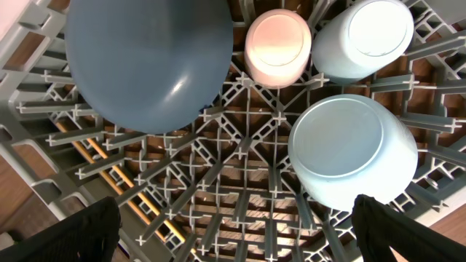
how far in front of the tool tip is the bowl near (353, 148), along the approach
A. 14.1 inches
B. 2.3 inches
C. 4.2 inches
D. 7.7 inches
C
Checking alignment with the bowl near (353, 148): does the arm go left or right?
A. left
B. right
B
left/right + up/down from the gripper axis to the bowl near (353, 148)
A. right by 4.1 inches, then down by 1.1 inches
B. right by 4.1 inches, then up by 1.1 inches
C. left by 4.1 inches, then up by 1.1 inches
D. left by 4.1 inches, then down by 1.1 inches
A
